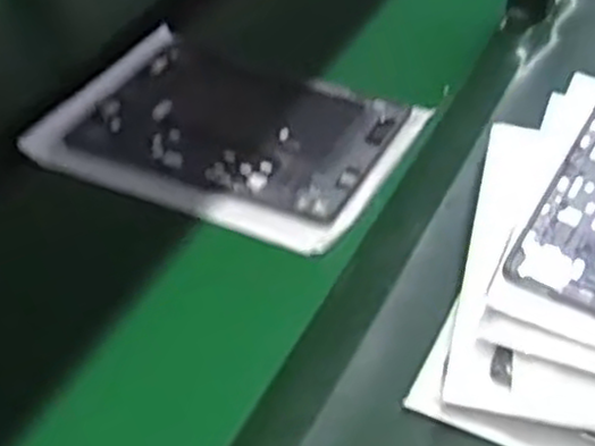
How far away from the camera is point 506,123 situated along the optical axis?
682 mm

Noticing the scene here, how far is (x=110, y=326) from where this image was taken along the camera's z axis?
0.610m

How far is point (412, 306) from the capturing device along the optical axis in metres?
0.564

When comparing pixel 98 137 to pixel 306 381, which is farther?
pixel 98 137

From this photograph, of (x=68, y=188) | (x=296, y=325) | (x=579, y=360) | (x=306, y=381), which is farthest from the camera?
(x=68, y=188)

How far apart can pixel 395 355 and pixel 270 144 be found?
0.258 metres

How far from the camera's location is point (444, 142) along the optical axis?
0.706 metres

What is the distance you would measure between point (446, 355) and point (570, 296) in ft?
0.298

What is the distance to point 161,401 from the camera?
575mm

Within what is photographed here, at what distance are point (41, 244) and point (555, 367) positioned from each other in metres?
0.397

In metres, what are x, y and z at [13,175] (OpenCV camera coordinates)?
(-0.222, -0.034, 0.732)

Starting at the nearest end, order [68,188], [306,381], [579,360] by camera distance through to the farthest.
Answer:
[579,360], [306,381], [68,188]

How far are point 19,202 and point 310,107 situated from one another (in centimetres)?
25.0

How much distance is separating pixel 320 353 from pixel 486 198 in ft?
0.590

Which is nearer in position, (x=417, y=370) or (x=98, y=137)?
(x=417, y=370)

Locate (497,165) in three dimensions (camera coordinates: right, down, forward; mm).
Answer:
(161, -46, 639)

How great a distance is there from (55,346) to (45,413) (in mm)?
52

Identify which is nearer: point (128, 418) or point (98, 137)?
point (128, 418)

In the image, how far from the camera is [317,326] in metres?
0.573

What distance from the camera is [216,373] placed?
0.587 meters

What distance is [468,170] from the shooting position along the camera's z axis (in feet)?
2.147

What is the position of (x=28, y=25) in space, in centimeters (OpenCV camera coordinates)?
(-32.2, -24.0, 115.5)

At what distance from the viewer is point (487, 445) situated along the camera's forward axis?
49.5 centimetres
